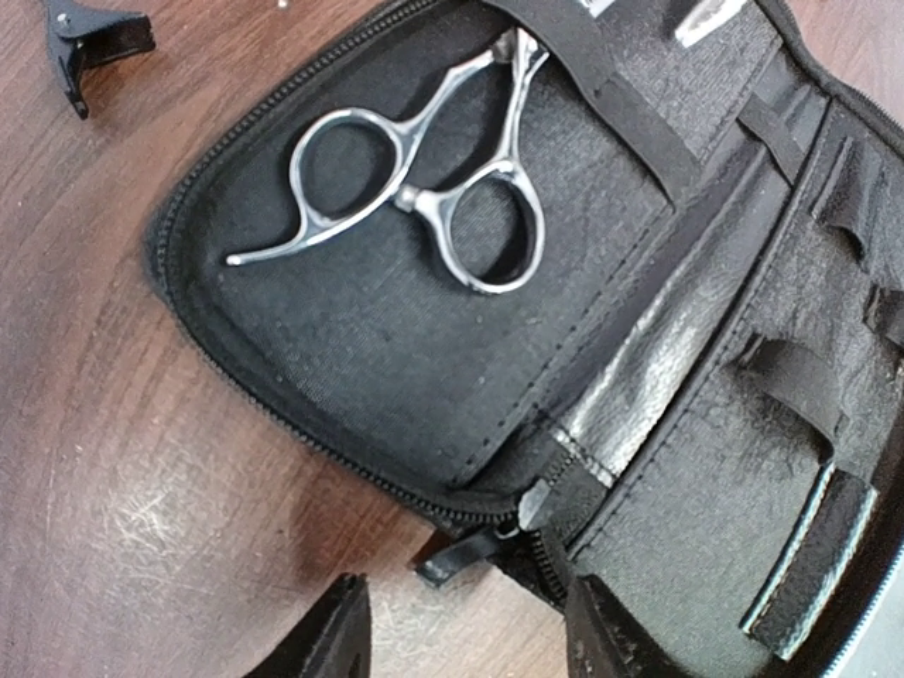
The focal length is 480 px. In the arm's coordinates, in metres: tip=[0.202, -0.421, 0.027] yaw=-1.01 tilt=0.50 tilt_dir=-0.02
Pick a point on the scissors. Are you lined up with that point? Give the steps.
Scissors: pixel (516, 48)
Spot straight below the gripper: (453, 572)
Error right in the image ≈ 0.010 m
Error up in the image ≈ 0.123 m
Image right, in the arm's axes = (cos(yaw), sin(yaw)) = (cos(-1.01), sin(-1.01)) = (0.532, -0.847)
Image up, in the arm's axes = (-sin(yaw), cos(yaw)) = (0.847, 0.532)
Move = error right × image right + error up × image up = 0.010 × (0.532, -0.847) + 0.123 × (0.847, 0.532) = (0.110, 0.057) m
Target = tip + move = (0.202, -0.421) + (0.110, 0.057) = (0.312, -0.364) m
Length of the move = √(0.110² + 0.057²) = 0.124 m
Lined up (within 0.02 m)? 0.124 ≥ 0.02, so no
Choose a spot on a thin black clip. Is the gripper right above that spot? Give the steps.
Thin black clip: pixel (105, 36)
Spot straight below the gripper: (453, 572)
Error right in the image ≈ -0.086 m
Error up in the image ≈ 0.125 m
Image right, in the arm's axes = (cos(yaw), sin(yaw)) = (cos(-1.01), sin(-1.01)) = (0.532, -0.847)
Image up, in the arm's axes = (-sin(yaw), cos(yaw)) = (0.847, 0.532)
Move = error right × image right + error up × image up = -0.086 × (0.532, -0.847) + 0.125 × (0.847, 0.532) = (0.060, 0.139) m
Target = tip + move = (0.202, -0.421) + (0.060, 0.139) = (0.262, -0.282) m
Length of the move = √(0.060² + 0.139²) = 0.151 m
Lined up (within 0.02 m)? 0.151 ≥ 0.02, so no
